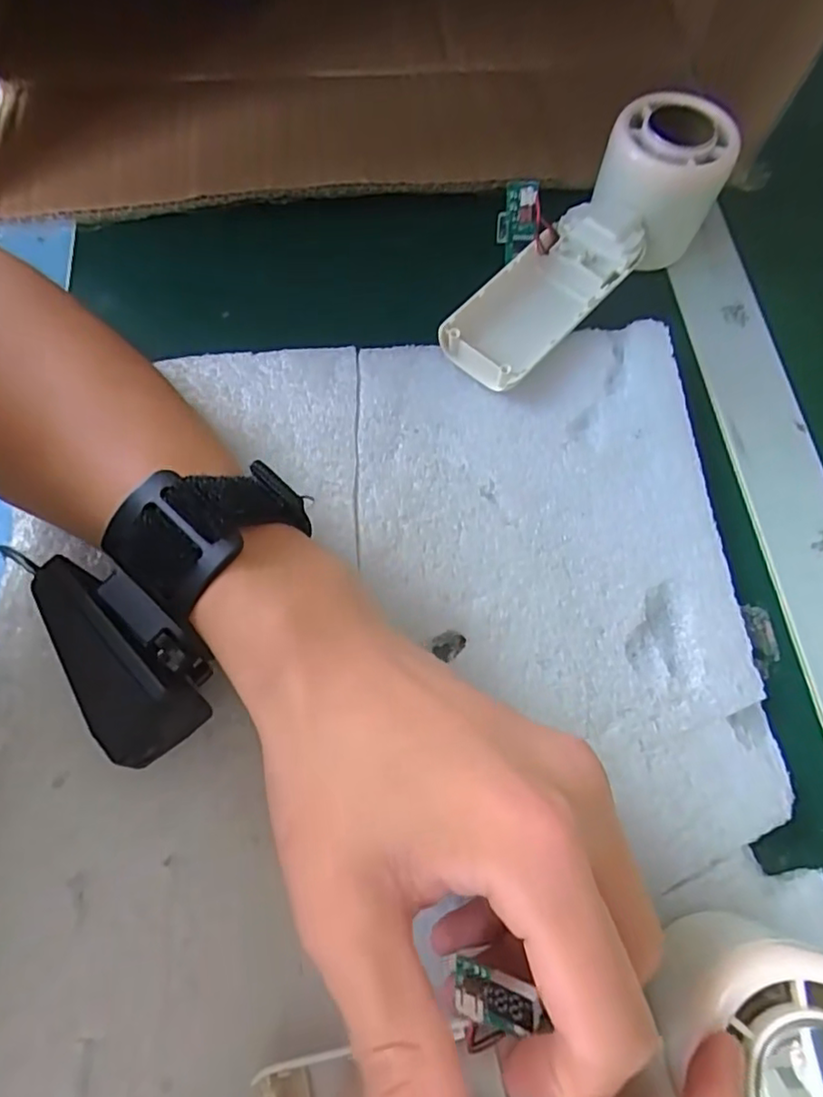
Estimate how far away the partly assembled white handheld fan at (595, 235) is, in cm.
27.6
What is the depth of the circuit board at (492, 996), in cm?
15.3
